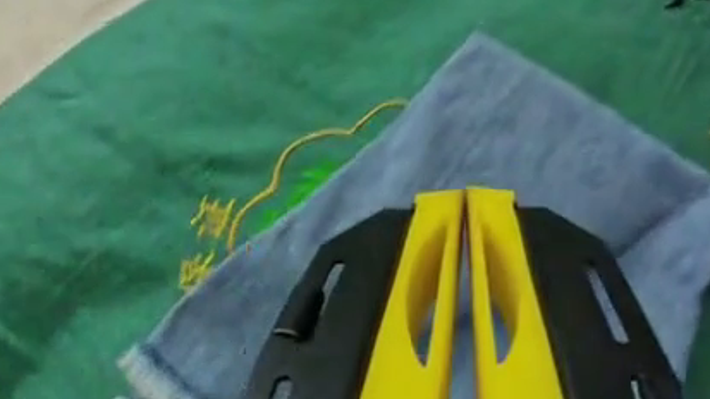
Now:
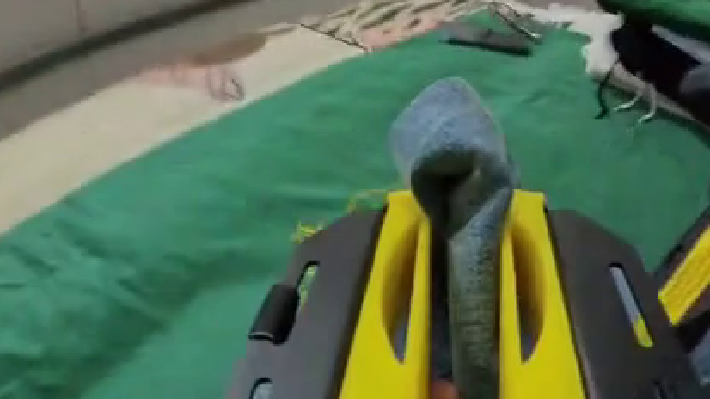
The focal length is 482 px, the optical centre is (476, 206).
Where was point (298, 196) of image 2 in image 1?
[205, 146]
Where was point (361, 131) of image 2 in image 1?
[318, 23]
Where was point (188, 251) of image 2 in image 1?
[59, 248]
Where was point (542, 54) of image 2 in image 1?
out of view
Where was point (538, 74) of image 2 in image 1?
out of view
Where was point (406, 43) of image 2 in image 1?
out of view
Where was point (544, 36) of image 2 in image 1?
out of view
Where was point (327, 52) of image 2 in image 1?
out of view
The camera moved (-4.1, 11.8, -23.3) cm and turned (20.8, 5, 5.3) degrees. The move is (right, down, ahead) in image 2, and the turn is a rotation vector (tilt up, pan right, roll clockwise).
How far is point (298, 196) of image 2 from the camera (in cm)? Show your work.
Same point in image 1: (205, 146)
Lens distortion: too large to triangulate
Depth ≈ 58.0 cm
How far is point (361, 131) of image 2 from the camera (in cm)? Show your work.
Same point in image 1: (318, 23)
Lens distortion: too large to triangulate
Depth ≈ 72.1 cm
